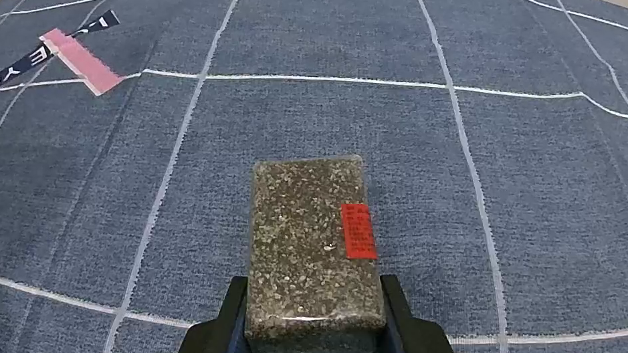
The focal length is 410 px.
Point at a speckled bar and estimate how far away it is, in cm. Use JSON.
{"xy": [316, 305], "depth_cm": 10.1}
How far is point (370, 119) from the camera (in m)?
0.180
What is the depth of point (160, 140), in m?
0.175
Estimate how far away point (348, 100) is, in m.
0.188
